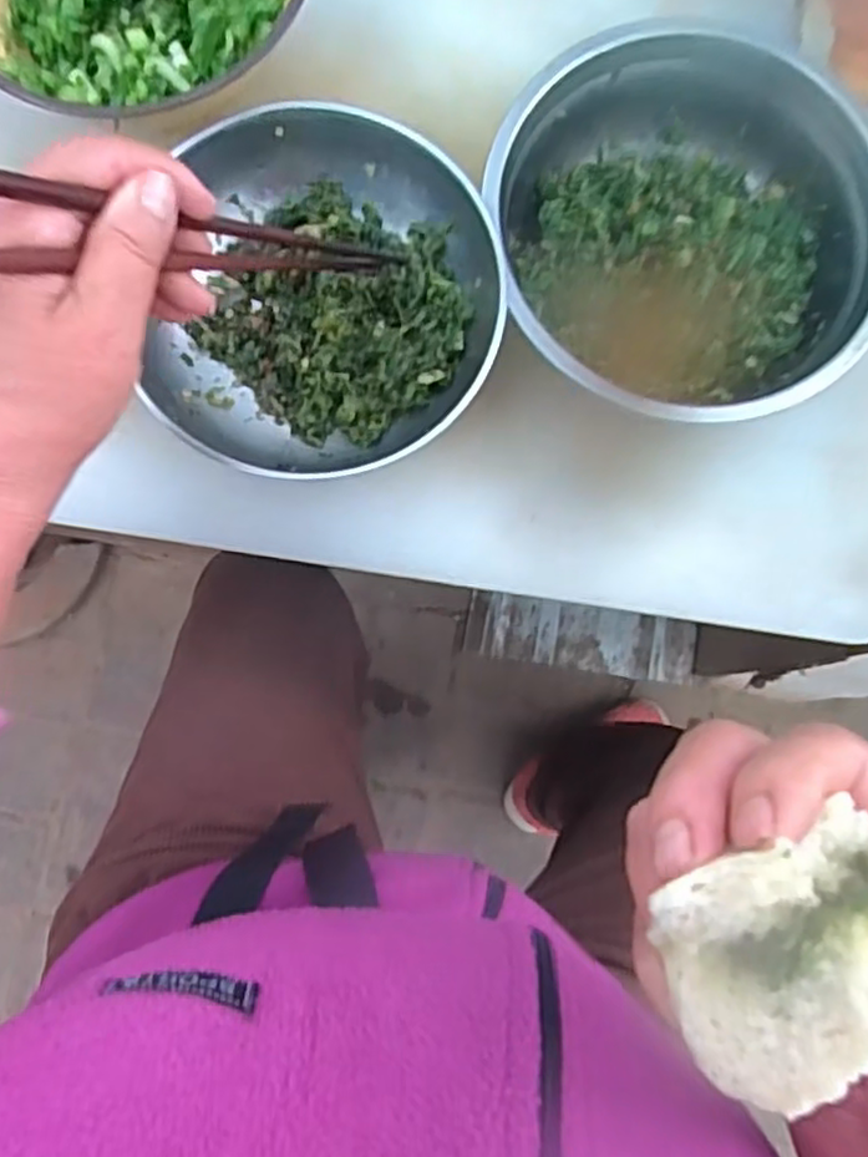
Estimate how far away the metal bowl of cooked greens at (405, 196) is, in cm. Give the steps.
Opposite edges: (320, 101), (320, 481)
Real size ~ 19.7 cm
Size in pixels = 481 - 101 = 380 px
Focal length ~ 820 px
Distance from the camera = focal length * real size / size in pixels = 820 * 19.7 / 380 = 42.5 cm
